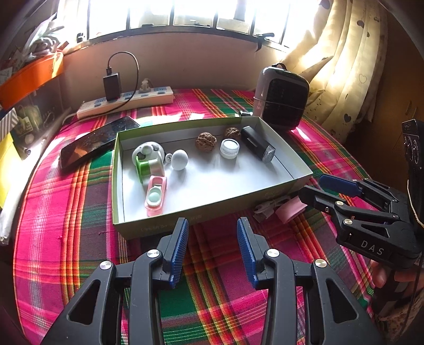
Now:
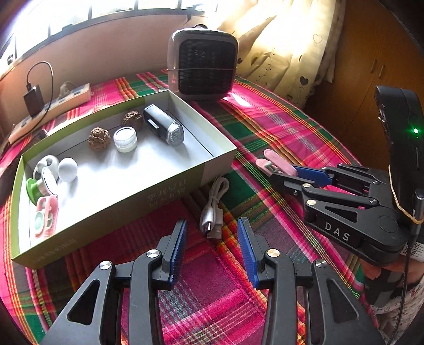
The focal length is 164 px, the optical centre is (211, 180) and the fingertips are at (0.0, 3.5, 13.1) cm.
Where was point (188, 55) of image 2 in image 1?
[274, 91]
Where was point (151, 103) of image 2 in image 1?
[247, 125]
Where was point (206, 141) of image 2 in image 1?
[288, 163]
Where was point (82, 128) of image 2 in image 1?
[186, 128]
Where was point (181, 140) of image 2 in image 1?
[271, 159]
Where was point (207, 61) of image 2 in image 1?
[287, 99]
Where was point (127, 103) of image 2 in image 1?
[227, 119]
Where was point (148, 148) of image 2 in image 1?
[246, 160]
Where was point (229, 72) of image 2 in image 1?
[301, 111]
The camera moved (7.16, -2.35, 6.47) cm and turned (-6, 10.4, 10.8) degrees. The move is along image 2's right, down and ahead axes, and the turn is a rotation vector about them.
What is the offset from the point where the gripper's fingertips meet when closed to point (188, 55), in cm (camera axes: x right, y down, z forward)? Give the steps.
In image 1: (274, 91)
Lens distortion: too large to triangulate
Depth: about 19.0 cm
Right of the camera: about -3.4 cm
Down from the camera: about -18.6 cm
Offset = (right, down, depth) - fingertips = (-3.4, -18.6, 19.0) - (0.0, 3.5, 13.1) = (-3.4, -22.1, 5.9) cm
Between the fingers? no
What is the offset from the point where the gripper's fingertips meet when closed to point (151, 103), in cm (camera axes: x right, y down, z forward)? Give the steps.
In image 1: (247, 125)
Lens distortion: too large to triangulate
Depth: about 20.1 cm
Right of the camera: about -8.5 cm
Down from the camera: about -10.8 cm
Offset = (right, down, depth) - fingertips = (-8.5, -10.8, 20.1) - (0.0, 3.5, 13.1) = (-8.5, -14.3, 7.0) cm
Between the fingers? no
